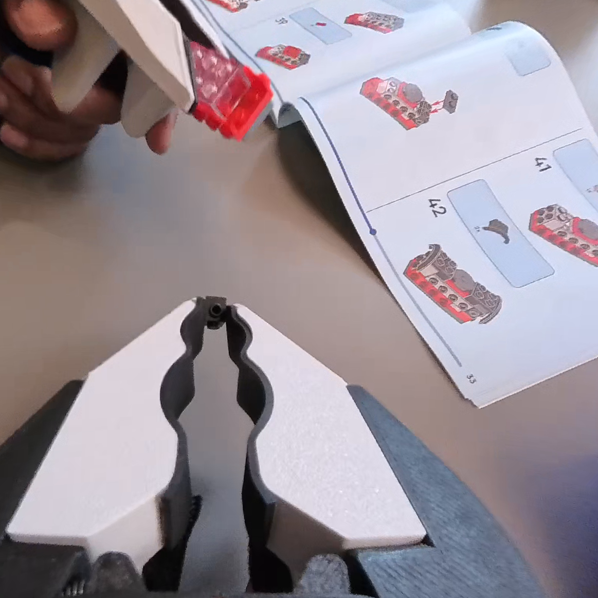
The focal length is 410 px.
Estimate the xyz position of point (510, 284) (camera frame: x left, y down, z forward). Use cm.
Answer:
(-8.8, -0.4, 20.4)

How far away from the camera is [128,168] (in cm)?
23.7

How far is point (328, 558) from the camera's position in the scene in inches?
2.34

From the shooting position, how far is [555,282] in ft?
0.672

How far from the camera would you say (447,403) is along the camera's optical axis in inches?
6.85

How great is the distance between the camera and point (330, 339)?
0.186 meters

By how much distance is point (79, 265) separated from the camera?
201 mm

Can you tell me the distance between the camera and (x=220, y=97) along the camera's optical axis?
0.483 ft

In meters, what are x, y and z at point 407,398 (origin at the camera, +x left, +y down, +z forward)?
(-0.041, 0.041, 0.174)

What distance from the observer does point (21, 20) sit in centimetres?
15.0

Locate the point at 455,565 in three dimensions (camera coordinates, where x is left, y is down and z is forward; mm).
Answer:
(-23, 40, 63)

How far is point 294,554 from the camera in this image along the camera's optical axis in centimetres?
6.8
